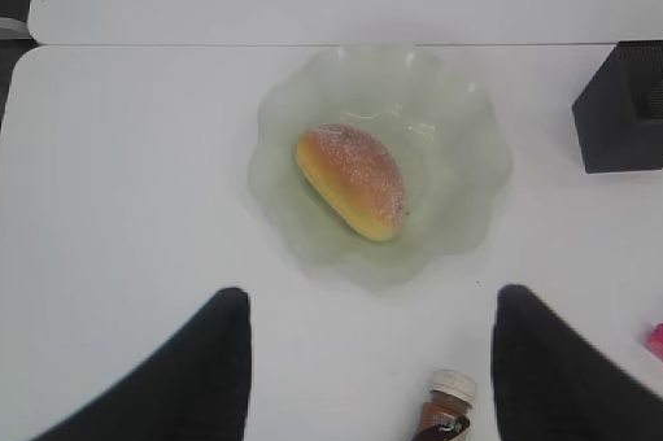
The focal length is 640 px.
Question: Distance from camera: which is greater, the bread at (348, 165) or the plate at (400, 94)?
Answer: The plate.

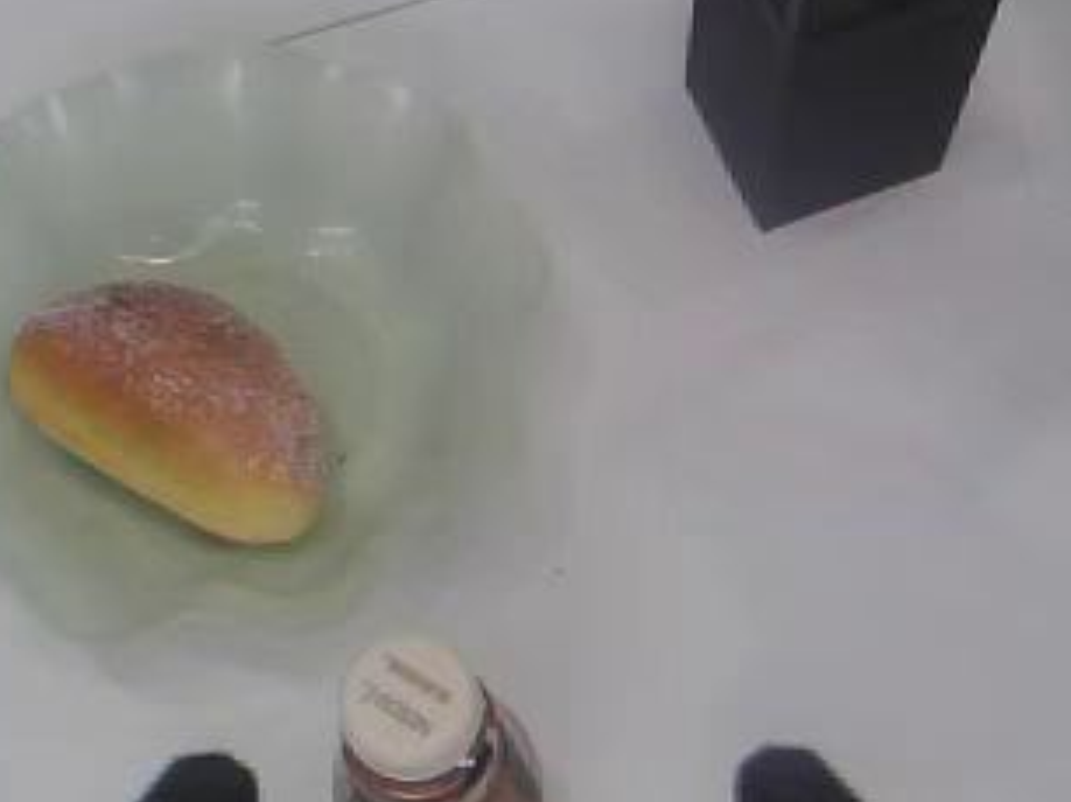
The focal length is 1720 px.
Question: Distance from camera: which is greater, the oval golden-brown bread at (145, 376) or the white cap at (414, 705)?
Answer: The oval golden-brown bread.

